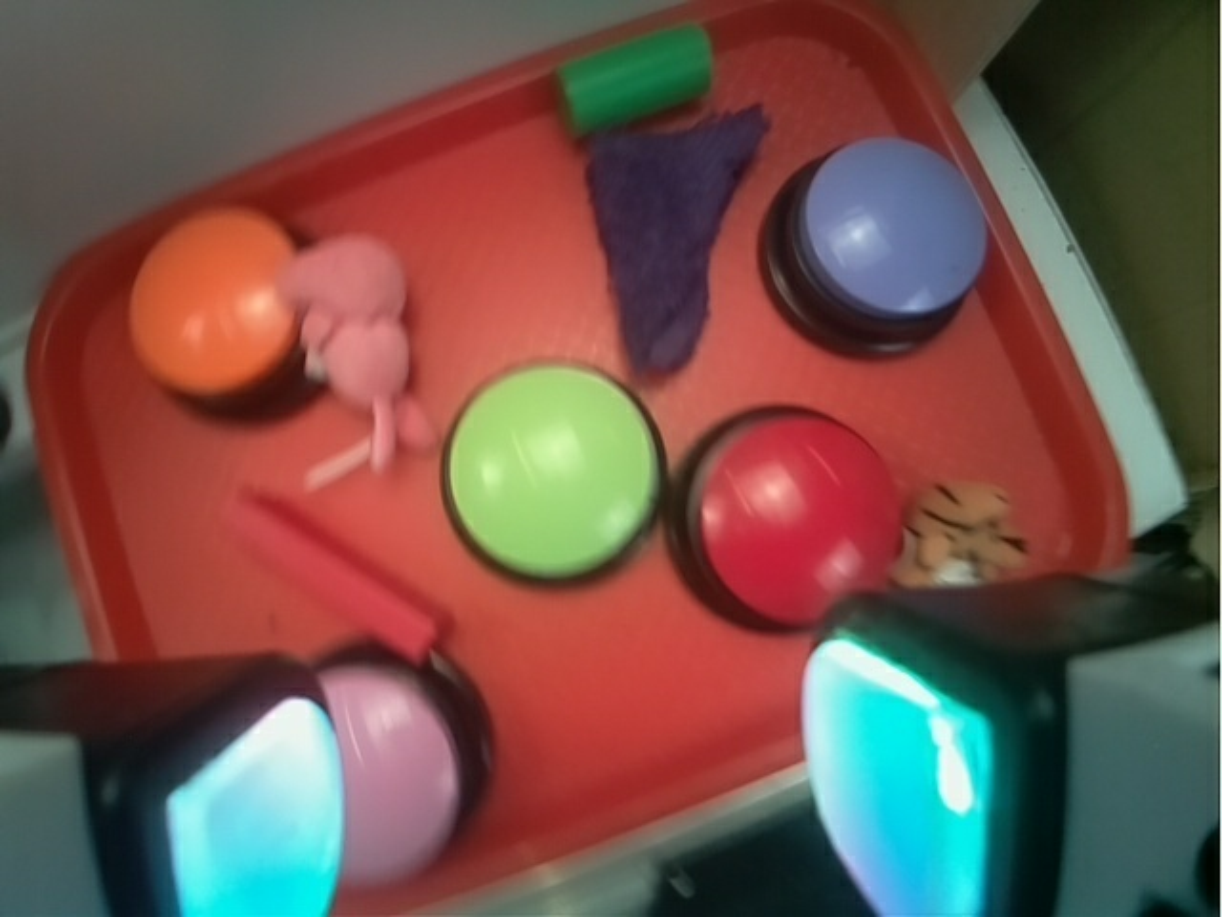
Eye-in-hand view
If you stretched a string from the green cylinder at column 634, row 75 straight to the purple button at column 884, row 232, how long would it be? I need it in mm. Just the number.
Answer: 118
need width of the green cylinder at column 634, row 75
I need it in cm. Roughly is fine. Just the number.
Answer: 3
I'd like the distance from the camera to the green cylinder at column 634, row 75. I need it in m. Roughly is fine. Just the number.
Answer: 0.25
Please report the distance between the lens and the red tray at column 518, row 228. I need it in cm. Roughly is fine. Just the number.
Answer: 27
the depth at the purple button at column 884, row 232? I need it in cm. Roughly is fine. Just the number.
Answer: 23
